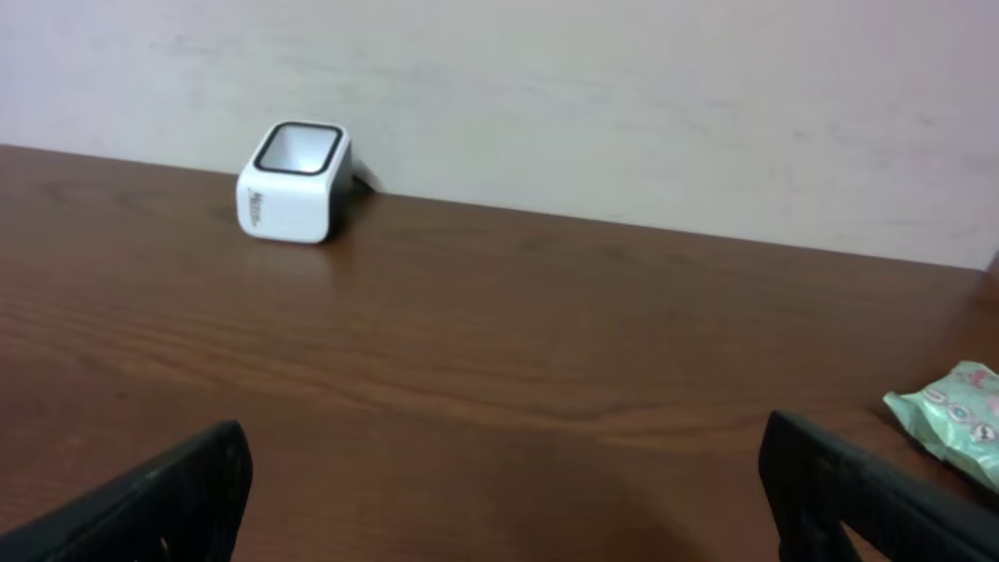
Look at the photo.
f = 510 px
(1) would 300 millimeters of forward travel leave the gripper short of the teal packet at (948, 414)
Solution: No
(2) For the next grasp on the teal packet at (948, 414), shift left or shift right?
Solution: right
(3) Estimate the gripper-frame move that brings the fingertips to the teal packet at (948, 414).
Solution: Right by 286 millimeters / down by 139 millimeters / forward by 184 millimeters
